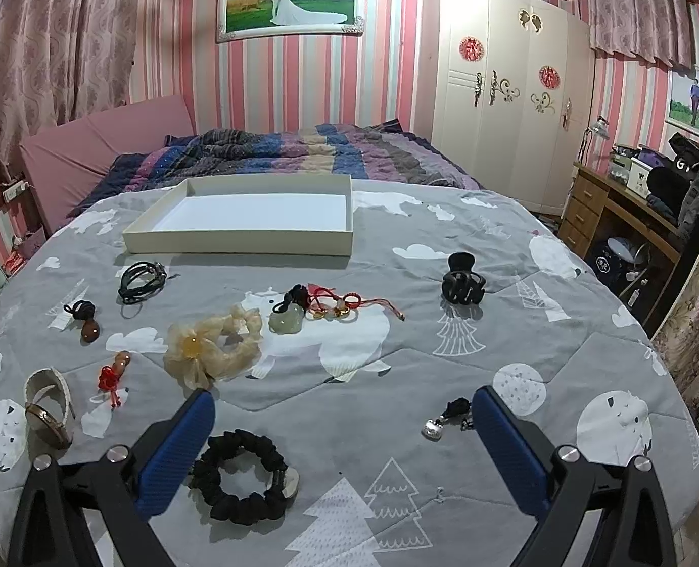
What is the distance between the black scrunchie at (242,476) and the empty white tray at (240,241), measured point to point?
~279 millimeters

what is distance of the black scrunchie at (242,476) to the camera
~165 millimeters

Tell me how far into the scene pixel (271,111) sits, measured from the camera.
~2594 millimeters

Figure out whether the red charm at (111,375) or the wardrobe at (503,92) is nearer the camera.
the red charm

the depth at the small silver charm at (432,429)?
~202 millimeters

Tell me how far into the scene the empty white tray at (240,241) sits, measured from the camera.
~369 millimeters

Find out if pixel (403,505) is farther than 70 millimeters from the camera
yes

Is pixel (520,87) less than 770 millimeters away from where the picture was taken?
no

